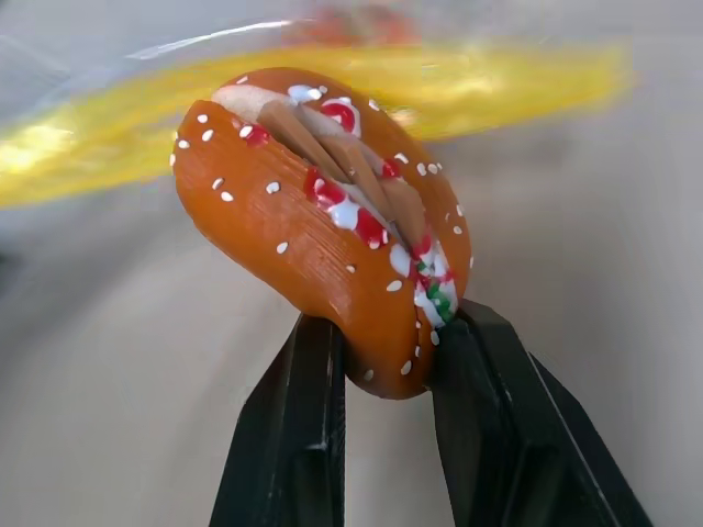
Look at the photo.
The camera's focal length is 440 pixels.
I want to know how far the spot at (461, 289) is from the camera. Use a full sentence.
The range from the camera to the spot at (461, 289) is 0.078 metres.
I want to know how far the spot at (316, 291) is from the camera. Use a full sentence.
The range from the camera to the spot at (316, 291) is 0.071 metres.
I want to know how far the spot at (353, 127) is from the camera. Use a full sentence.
The range from the camera to the spot at (353, 127) is 0.079 metres.
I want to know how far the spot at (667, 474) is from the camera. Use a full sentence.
The range from the camera to the spot at (667, 474) is 0.093 metres.
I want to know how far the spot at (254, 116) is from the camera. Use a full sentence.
The range from the camera to the spot at (254, 116) is 0.077 metres.
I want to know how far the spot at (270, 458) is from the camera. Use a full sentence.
The range from the camera to the spot at (270, 458) is 0.058 metres.
